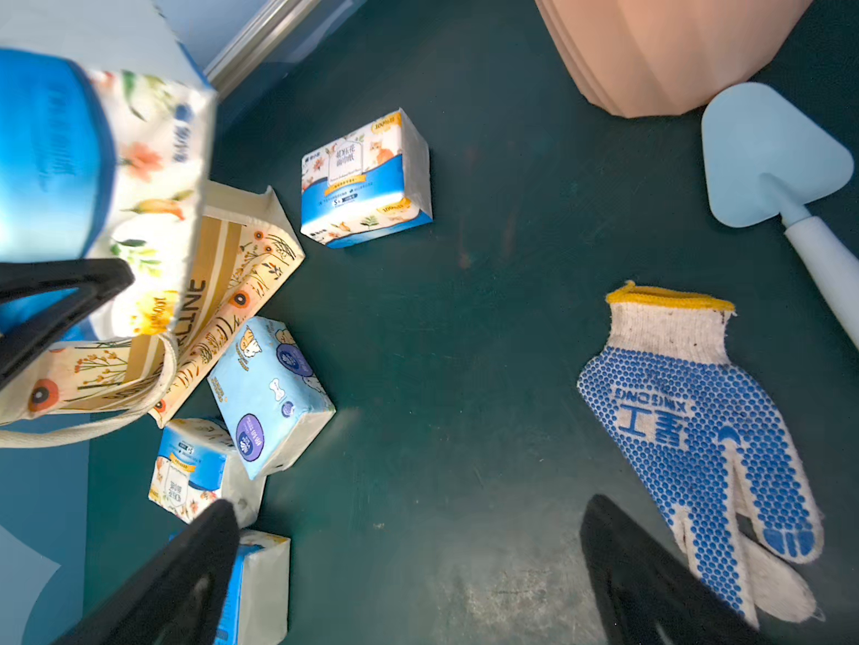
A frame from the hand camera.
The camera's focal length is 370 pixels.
Prompt: Suppose you tipped the photo onto its side so its top edge faced right. Which of the blue-dotted white work glove seen at <697, 423> or the pale blue plastic trowel seen at <778, 154> would sit nearer the right edge?
Response: the pale blue plastic trowel

Prompt: Which half of the photo would you search to find the pale blue plastic trowel seen at <778, 154>, right or left?
Response: right

